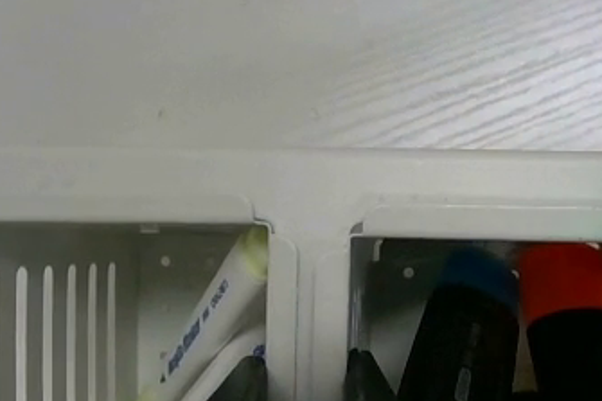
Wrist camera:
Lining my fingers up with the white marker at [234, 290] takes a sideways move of 1.8 centimeters left.
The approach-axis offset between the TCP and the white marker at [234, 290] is 2.0 centimeters.
